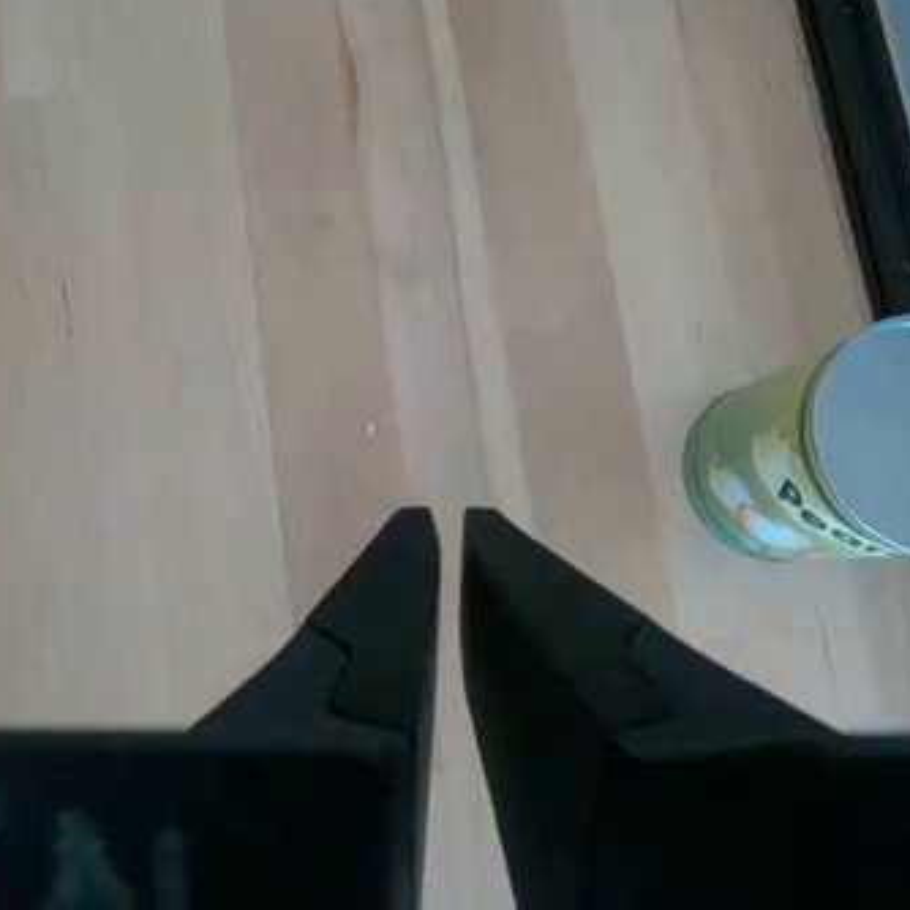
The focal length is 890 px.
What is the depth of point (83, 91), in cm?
36.4
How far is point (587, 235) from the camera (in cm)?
35.3
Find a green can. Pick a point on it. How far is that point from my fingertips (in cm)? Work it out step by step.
Where the fingertips would meet: at (440, 566), depth ≈ 10.9 cm
Green can: at (875, 448), depth ≈ 24.3 cm
Ahead = object depth − fingertip depth = 24.3 − 10.9 = 13.4 cm
Right of the fingertips ≈ 13.4 cm
Down from the fingertips ≈ -0.9 cm
Distance = √(ahead² + right² + down²) = √(13.4² + 13.4² + (-0.9)²) = 19.0 cm
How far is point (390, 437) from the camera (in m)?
0.339
